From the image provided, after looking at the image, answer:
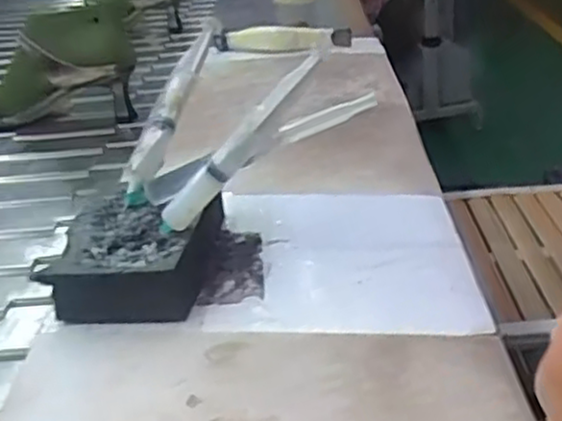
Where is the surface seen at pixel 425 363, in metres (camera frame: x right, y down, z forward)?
(0.071, 0.075, 0.368)

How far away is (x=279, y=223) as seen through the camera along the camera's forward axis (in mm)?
509

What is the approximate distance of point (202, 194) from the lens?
0.425 m

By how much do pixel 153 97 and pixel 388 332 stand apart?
0.712 metres

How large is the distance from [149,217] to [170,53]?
837 mm

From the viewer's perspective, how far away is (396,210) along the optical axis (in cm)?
53.3

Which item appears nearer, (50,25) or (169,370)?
(169,370)

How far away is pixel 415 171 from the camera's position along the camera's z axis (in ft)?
1.926

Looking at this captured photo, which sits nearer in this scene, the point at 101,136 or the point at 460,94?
the point at 101,136

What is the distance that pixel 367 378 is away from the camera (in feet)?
1.189

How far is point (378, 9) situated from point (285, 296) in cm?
205.9

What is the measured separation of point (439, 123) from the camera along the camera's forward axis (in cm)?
257.5

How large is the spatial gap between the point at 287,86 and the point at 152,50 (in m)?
0.901

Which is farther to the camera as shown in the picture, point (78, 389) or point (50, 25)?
point (50, 25)

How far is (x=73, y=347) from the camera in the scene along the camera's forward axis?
401 mm

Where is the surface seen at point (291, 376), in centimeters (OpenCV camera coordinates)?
(0.5, 8.1, 36.7)

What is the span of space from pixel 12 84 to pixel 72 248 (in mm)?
548

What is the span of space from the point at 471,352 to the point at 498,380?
0.023 meters

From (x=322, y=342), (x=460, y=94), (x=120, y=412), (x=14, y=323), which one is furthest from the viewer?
(x=460, y=94)

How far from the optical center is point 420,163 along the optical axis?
1.958 ft

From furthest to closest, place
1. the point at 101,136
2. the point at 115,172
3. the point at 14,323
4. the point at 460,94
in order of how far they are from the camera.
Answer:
1. the point at 460,94
2. the point at 101,136
3. the point at 115,172
4. the point at 14,323

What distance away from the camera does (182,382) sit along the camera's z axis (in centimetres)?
36.9

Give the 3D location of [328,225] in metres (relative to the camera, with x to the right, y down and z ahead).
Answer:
(0.032, 0.010, 0.513)
